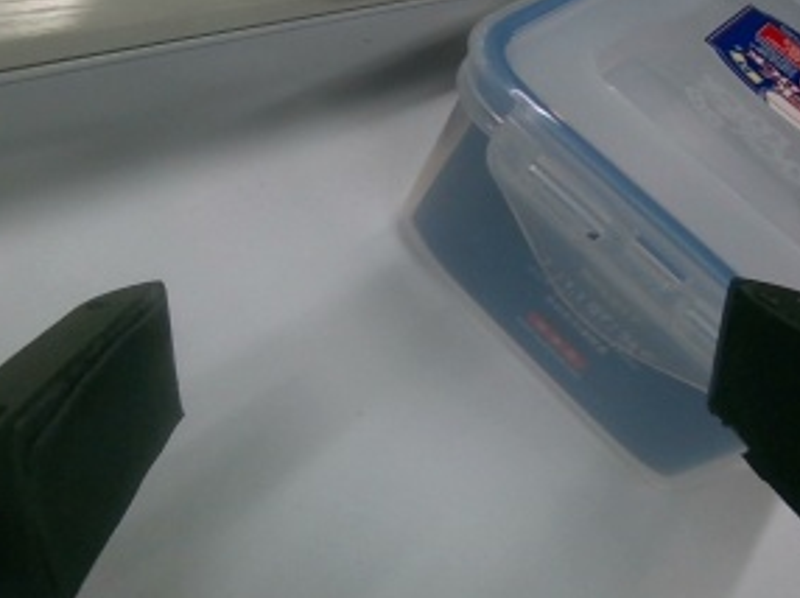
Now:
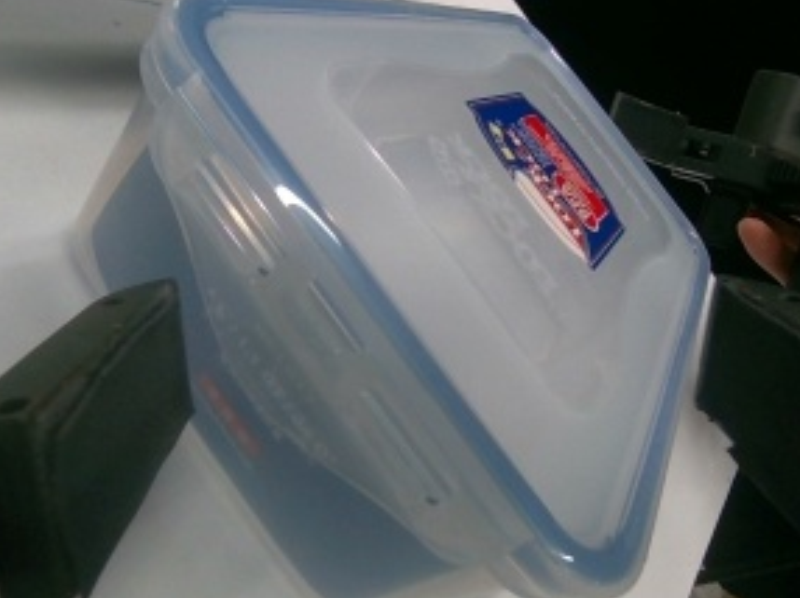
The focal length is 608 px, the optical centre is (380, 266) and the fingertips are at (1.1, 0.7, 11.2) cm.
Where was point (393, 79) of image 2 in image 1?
[639, 39]
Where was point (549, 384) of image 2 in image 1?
out of view
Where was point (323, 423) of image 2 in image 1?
[648, 336]
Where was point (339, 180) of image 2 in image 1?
[632, 152]
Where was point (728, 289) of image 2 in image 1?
out of view
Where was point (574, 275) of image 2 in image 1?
out of view
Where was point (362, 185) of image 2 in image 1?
[648, 151]
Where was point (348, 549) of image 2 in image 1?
[671, 426]
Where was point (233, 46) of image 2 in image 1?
[525, 61]
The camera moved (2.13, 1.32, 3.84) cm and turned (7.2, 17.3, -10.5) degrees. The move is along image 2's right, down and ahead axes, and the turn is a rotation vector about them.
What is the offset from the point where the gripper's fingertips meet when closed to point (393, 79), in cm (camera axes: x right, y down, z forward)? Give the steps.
In image 1: (639, 39)
Lens distortion: small
Corrected for the turn = (639, 39) rotated by (-7.2, -17.3, 10.5) degrees = (463, 166)
Parallax in y = 166 - 79 = 87 px
Pixels from centre = 166 - 266 = -100 px
Depth = (focal length · move down - pixels from centre · move ahead) / parallax = (608 · 1.32 - (-100) · 3.84) / 87 = (802.56 - (-384)) / 87 = 1186.56 / 87 = 13.6 cm
Right of the camera = (x - centre x) · depth / focal length = (393 - 380) · 13.6 / 608 = 0.3 cm
Down from the camera = (y - centre y) · depth / focal length = (79 - 266) · 13.6 / 608 = -4.2 cm
Offset = (right, down, depth) - fingertips = (0.3, -4.2, 13.6) - (1.1, 0.7, 11.2) = (-0.8, -4.9, 2.4) cm
Would closing now pinch that exact spot? no
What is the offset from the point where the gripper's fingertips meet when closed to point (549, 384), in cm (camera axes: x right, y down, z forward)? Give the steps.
In image 1: out of view, so can't triangulate
Depth by eye ≈ 10.8 cm
Right of the camera = (x - centre x) · depth / focal length = (549 - 380) · 10.8 / 608 = 3.0 cm
Down from the camera = (y - centre y) · depth / focal length = (384 - 266) · 10.8 / 608 = 2.1 cm
Offset = (right, down, depth) - fingertips = (3.0, 2.1, 10.8) - (1.1, 0.7, 11.2) = (1.9, 1.4, -0.4) cm
Would closing now pinch that exact spot? maybe
